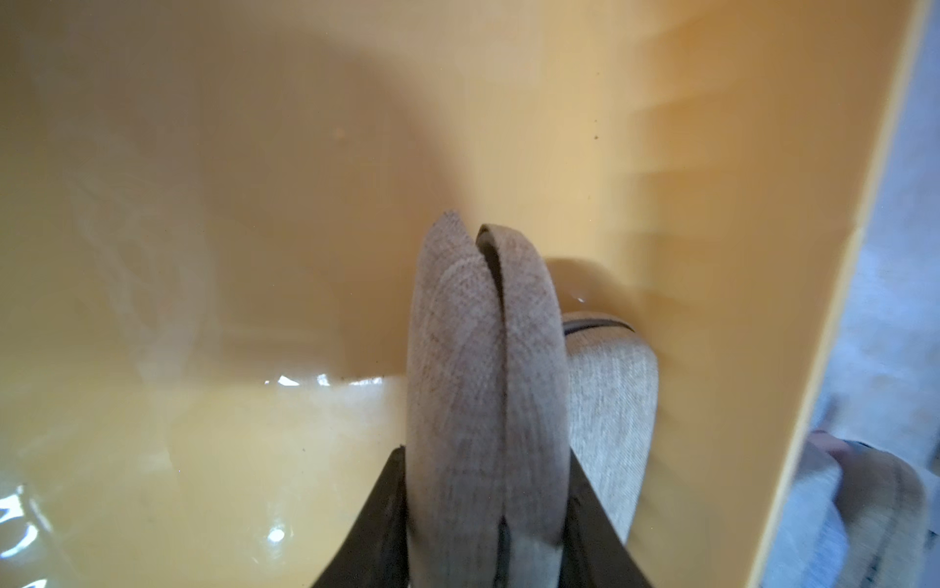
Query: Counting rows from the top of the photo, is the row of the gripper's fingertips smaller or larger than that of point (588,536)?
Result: smaller
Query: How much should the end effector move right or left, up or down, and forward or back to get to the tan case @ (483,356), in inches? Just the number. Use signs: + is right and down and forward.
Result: (0.1, -2.0, -0.5)
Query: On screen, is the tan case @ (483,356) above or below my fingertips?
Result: above
